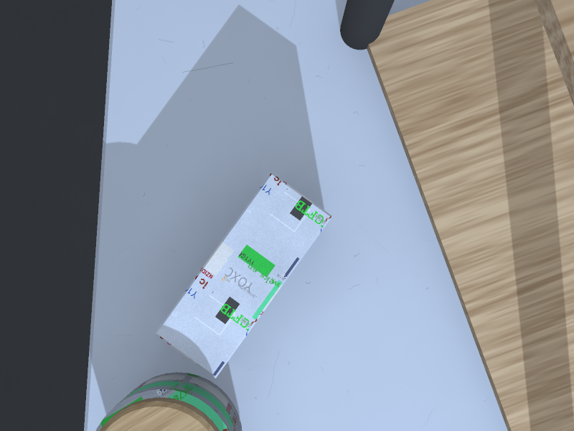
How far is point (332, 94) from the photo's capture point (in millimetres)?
538

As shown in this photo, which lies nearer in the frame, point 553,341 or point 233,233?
point 233,233

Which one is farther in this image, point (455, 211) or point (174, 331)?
point (455, 211)

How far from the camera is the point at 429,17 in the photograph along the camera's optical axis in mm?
528

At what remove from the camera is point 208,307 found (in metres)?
0.466

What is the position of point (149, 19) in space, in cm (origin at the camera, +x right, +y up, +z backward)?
(-6.9, 9.9, -53.9)

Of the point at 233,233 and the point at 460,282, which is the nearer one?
the point at 233,233

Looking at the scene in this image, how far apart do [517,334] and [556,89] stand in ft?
0.400

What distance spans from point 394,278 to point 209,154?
0.112 metres

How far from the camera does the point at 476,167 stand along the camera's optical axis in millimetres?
526

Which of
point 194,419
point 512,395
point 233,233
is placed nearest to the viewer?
point 194,419

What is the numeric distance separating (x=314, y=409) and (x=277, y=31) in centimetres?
19.0

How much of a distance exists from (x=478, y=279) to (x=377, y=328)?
2.19 inches

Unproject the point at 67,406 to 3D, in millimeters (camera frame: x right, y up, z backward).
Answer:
(-236, -205, -1150)

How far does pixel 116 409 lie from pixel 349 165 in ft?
0.557

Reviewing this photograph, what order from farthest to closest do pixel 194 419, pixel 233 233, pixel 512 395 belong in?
pixel 512 395 → pixel 233 233 → pixel 194 419

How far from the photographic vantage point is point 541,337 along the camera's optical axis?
52.2 cm

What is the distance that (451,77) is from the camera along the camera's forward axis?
1.730 feet

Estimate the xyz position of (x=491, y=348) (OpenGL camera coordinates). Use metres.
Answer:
(0.100, -0.065, -0.522)

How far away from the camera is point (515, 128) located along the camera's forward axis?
1.727 feet

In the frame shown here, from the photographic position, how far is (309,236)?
1.533 ft

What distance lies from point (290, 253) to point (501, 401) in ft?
0.452

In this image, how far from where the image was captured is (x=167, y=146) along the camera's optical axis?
53.7 centimetres
